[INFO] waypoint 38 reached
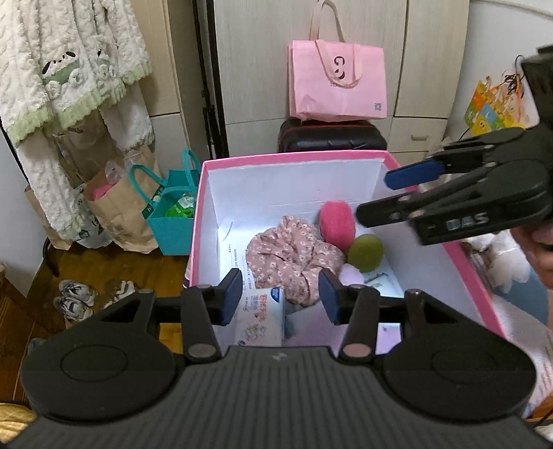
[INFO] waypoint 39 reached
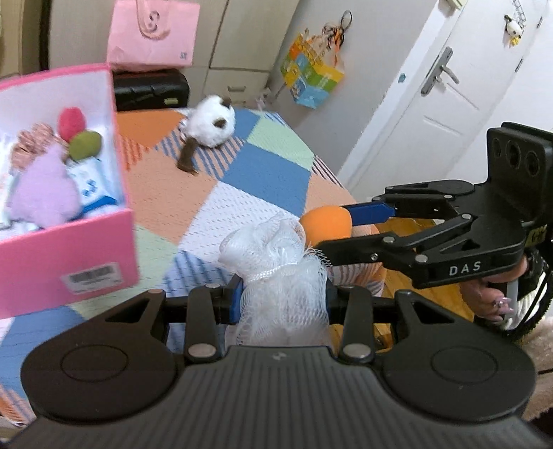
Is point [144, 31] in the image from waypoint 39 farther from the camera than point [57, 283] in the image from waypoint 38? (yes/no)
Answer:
No.
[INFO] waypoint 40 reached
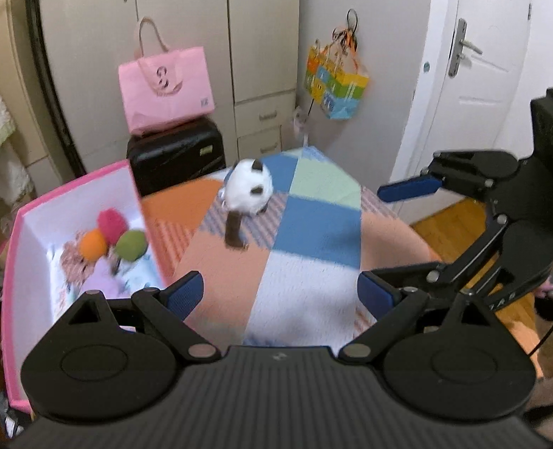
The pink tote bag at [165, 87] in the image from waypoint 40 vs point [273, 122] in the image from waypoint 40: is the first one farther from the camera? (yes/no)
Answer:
No.
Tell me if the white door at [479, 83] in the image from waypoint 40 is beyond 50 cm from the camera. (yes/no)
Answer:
Yes.
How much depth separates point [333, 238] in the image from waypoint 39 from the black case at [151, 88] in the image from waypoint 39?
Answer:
Approx. 53.7 cm.
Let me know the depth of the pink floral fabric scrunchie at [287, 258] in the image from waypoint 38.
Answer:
Approx. 26.4 cm.
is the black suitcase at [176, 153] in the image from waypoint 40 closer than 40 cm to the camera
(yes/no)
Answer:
No.
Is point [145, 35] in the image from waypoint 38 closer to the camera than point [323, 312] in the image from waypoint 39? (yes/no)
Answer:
No.
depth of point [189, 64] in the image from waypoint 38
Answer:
Approx. 87.8 cm.
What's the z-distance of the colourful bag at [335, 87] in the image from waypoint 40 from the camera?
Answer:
Approx. 80.9 cm.
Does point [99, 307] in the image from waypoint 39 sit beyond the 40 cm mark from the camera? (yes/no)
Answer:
No.
